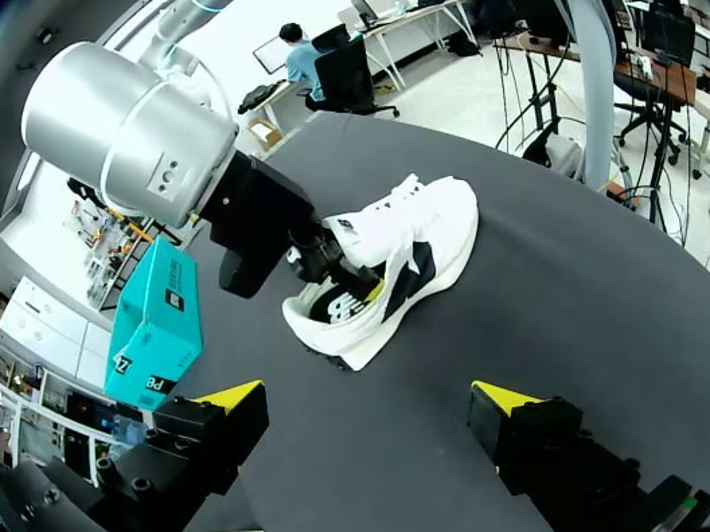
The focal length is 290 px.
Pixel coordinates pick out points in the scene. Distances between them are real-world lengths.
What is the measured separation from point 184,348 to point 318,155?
1.947ft

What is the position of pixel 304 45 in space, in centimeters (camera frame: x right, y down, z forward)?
(-42.8, -178.4, 175.0)

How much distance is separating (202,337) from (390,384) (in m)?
0.470

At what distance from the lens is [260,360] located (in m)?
0.434

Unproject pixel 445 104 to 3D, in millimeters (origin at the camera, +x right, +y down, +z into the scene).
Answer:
(758, -1406, 2071)

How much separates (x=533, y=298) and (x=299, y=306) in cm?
26.8

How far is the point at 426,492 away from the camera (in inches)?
8.43

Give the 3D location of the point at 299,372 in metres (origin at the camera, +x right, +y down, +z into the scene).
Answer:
(-0.081, 0.151, 0.380)

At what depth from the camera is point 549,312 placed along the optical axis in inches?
9.94

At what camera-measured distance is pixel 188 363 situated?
0.532m

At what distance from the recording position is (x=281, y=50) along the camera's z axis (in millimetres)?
2375

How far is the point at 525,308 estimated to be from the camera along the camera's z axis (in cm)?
27.0

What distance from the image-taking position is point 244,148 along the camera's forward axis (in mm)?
2902

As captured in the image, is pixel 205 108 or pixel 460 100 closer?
pixel 205 108

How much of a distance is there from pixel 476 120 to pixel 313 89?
1325mm

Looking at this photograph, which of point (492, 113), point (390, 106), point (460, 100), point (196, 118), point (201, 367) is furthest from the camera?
point (390, 106)

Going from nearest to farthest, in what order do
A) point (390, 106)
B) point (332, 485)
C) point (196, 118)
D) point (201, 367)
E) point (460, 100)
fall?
point (196, 118)
point (332, 485)
point (201, 367)
point (460, 100)
point (390, 106)

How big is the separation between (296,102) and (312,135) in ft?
7.912

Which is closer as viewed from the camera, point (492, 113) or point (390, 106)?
point (492, 113)

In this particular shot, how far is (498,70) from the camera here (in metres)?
2.066

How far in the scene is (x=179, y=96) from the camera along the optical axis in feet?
0.469

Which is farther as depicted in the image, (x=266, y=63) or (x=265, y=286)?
(x=266, y=63)

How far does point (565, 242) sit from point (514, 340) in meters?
0.143
